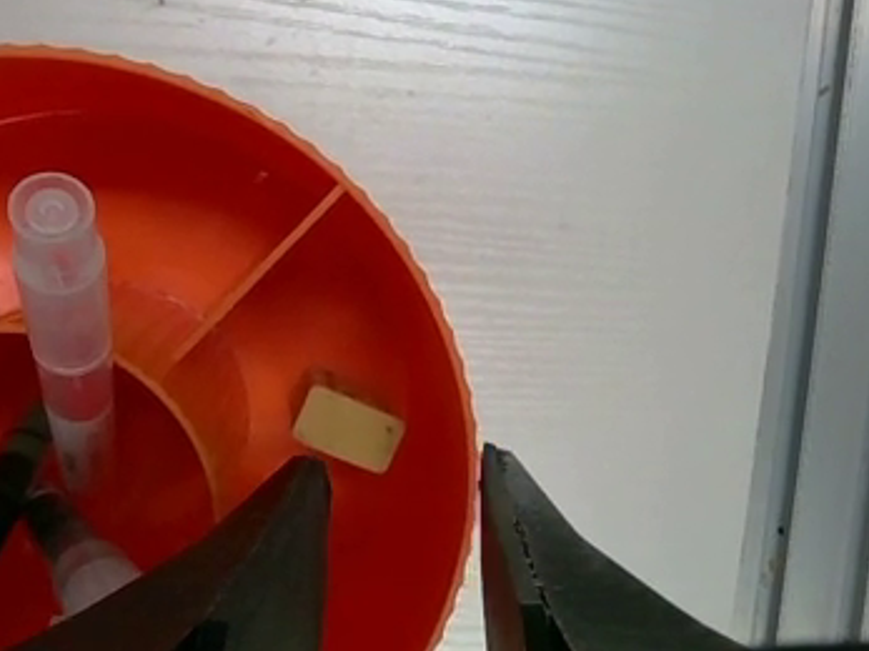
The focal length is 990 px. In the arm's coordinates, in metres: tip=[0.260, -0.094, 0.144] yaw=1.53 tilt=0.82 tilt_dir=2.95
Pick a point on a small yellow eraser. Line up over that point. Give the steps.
Small yellow eraser: at (336, 426)
Going straight down, the gripper lands at: (364, 415)
Offset right in the image ≈ -0.006 m
Offset up in the image ≈ -0.003 m
Image right, in the arm's axes = (cos(yaw), sin(yaw)) = (cos(1.53), sin(1.53)) = (0.041, 0.999)
Image up, in the arm's axes = (-sin(yaw), cos(yaw)) = (-0.999, 0.041)
Move = offset right × image right + offset up × image up = -0.006 × (0.041, 0.999) + (-0.003) × (-0.999, 0.041) = (0.003, -0.006) m
Goal = tip + move = (0.260, -0.094) + (0.003, -0.006) = (0.263, -0.100) m
Length of the move = √(0.003² + (-0.006)²) = 0.007 m
Lined up already (within 0.02 m)? 0.007 < 0.02, so yes
